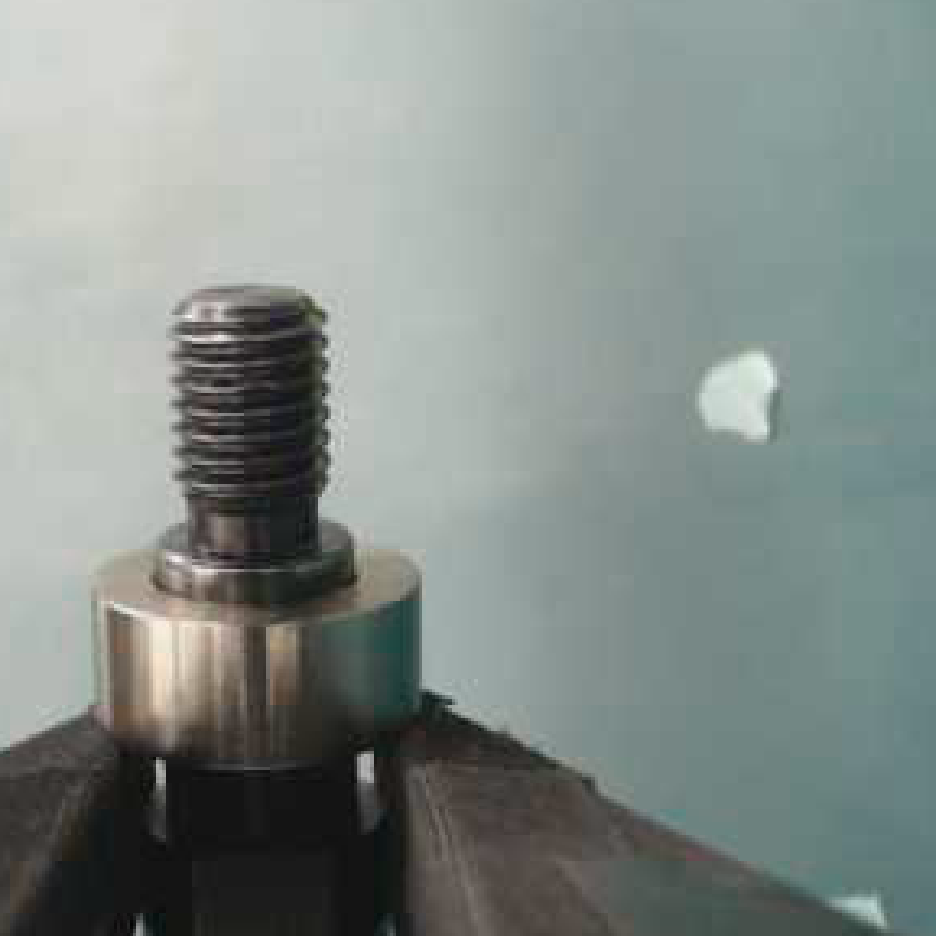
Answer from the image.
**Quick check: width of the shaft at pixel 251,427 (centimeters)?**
1.1 centimeters

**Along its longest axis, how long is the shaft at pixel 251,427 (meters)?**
0.019 meters

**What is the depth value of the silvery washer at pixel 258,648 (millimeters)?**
145 millimeters

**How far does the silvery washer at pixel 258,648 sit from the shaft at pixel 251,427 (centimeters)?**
1.5 centimeters

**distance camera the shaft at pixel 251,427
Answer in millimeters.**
145 millimeters

